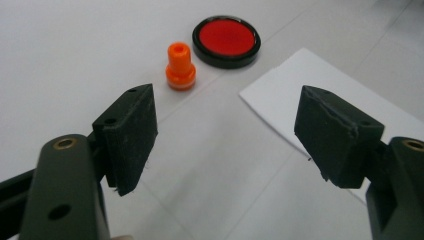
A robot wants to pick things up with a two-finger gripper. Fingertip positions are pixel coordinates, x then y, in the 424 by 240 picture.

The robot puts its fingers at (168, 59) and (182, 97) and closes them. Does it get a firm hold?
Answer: Yes

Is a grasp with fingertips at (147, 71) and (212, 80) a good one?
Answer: Yes

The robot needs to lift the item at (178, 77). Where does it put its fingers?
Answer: [[143, 76], [216, 74]]

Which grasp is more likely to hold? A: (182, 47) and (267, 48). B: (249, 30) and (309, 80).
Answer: A

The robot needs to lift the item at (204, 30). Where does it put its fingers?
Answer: [[182, 38], [268, 51]]

